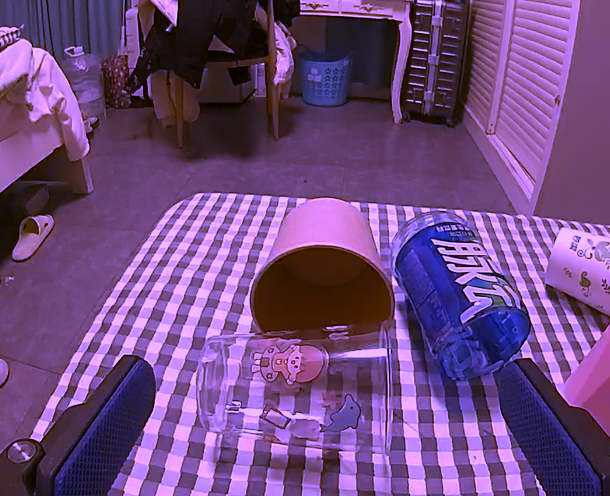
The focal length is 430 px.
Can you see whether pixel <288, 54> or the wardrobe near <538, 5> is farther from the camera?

pixel <288, 54>

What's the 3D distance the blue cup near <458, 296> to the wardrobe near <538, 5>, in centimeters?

165.1

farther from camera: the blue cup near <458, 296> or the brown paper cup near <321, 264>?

brown paper cup

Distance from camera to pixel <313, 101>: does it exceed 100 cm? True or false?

true

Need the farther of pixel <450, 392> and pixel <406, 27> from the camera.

pixel <406, 27>

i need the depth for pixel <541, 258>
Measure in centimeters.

38.0

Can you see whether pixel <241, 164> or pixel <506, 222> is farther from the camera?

pixel <241, 164>

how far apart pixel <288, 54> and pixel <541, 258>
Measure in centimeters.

172.3

